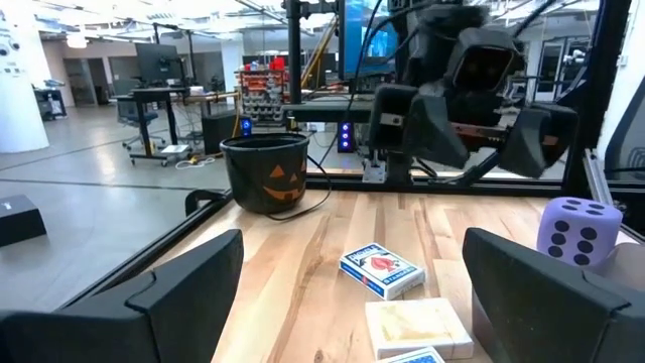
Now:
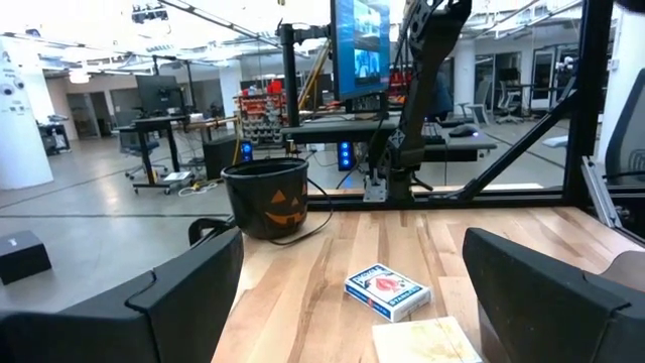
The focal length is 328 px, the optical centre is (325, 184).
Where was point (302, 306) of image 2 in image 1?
[297, 280]
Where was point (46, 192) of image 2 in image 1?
[42, 157]
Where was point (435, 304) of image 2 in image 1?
[429, 284]
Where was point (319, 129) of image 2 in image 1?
[321, 107]
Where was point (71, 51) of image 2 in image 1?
[68, 14]
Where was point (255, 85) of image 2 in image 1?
[257, 60]
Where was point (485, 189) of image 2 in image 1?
[484, 176]
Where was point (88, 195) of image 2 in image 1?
[84, 163]
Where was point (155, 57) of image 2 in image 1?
[156, 26]
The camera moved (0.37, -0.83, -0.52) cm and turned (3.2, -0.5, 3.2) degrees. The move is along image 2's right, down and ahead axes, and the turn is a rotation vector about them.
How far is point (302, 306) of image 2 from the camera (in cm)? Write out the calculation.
In image 1: (297, 280)
Lens distortion: small
With the camera's turn undone = (297, 280) rotated by (-3.2, 0.5, -3.2) degrees = (305, 302)
Disparity in y = 302 − 306 = -4 px, too small to triangulate
Depth ≈ 43.9 cm
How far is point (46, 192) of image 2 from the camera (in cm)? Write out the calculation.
In image 1: (42, 157)
Lens distortion: small
With the camera's turn undone = (42, 157) rotated by (-3.2, 0.5, -3.2) degrees = (47, 191)
Disparity in x = 47 − 46 = 1 px, too small to triangulate
Depth ≈ 452.0 cm
